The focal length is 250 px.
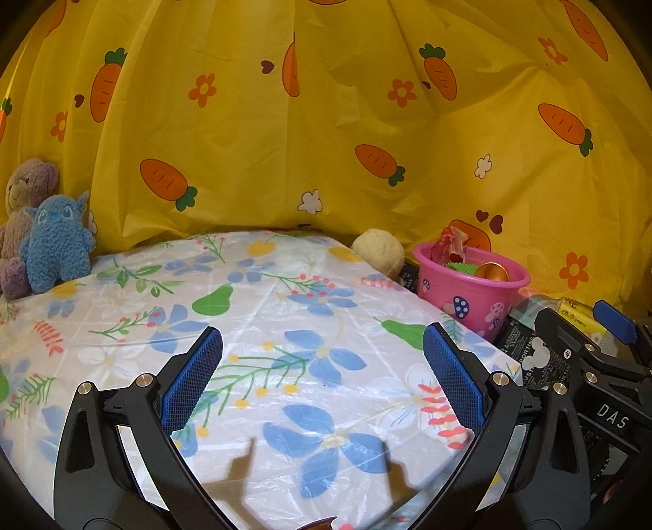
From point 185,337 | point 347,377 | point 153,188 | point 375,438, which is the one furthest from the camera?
point 153,188

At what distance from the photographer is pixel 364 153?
0.638 metres

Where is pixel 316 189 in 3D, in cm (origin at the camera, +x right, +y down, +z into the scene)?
(-1.4, -16.2, 55.9)

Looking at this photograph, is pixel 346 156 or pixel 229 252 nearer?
pixel 229 252

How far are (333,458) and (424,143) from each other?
2.513 ft

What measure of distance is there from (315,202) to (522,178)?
0.519 metres

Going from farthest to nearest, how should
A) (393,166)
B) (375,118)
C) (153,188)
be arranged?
(393,166) > (375,118) > (153,188)

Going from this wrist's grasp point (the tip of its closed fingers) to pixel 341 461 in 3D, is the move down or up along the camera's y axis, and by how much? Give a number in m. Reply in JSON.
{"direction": "down", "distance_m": 0.127}

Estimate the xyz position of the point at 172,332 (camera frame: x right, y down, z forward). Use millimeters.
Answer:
(-194, 93, 268)

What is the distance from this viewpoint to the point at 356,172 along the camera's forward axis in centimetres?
65.8

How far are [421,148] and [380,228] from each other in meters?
0.281

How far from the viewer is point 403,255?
613 mm

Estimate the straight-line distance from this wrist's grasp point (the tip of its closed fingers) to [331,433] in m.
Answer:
0.124

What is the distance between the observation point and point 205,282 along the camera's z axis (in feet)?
1.296

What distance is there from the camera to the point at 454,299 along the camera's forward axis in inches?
13.79

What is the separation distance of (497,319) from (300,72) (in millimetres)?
639

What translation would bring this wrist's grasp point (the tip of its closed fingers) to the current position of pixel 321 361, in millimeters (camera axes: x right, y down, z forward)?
(-1, 79, 131)

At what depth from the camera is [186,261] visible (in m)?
0.449

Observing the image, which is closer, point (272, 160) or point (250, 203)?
point (272, 160)

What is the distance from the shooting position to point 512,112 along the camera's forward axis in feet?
1.309

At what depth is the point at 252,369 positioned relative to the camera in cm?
23.7

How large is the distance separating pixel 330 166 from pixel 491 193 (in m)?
0.423

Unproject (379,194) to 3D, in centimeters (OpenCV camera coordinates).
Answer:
(16.6, -19.4, 70.4)

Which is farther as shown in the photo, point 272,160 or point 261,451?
point 272,160

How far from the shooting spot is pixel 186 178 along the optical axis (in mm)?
499

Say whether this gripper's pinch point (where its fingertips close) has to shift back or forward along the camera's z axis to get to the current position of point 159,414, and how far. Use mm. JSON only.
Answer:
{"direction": "back", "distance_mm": 76}

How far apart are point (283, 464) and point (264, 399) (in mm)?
71
